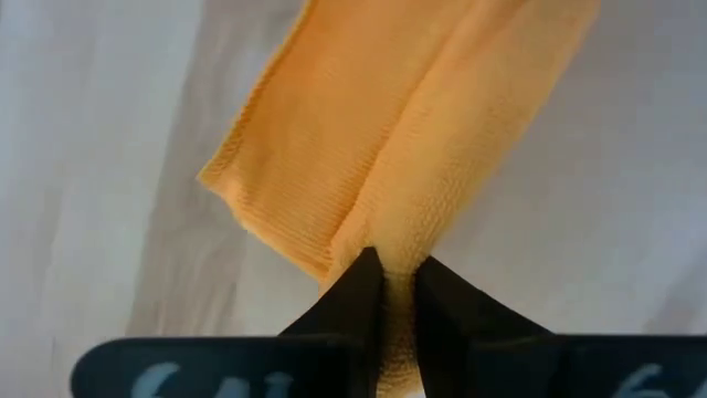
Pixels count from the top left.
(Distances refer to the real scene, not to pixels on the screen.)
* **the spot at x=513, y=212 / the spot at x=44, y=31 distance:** 219mm
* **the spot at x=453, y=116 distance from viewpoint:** 99mm
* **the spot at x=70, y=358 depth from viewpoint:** 201mm
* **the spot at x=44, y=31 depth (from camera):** 159mm
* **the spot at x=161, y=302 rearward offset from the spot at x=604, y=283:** 37mm
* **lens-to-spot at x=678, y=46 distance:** 122mm
